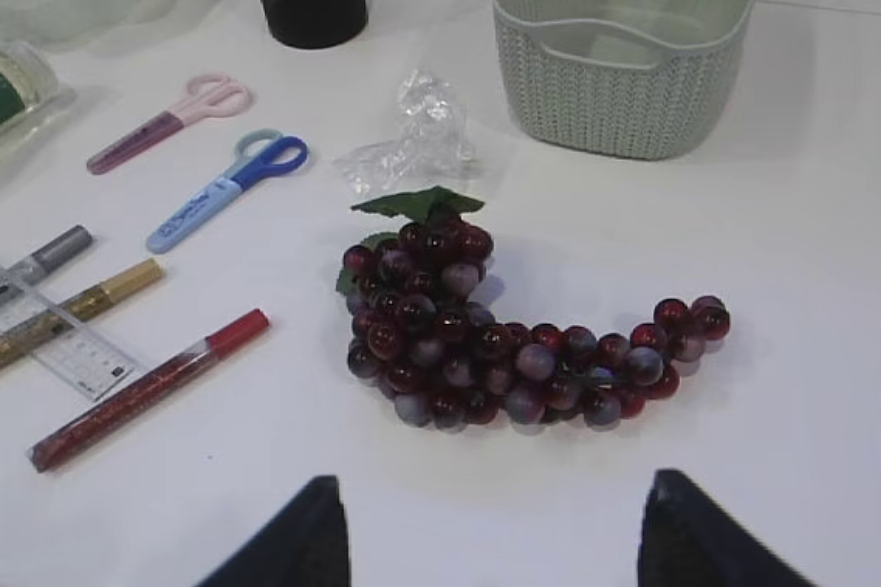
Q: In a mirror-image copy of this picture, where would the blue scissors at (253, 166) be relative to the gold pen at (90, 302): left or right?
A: left
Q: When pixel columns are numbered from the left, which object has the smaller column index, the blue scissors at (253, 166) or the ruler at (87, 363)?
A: the ruler
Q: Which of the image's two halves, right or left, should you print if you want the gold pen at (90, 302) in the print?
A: left
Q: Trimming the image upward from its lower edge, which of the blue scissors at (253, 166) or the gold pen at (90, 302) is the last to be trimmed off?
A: the blue scissors
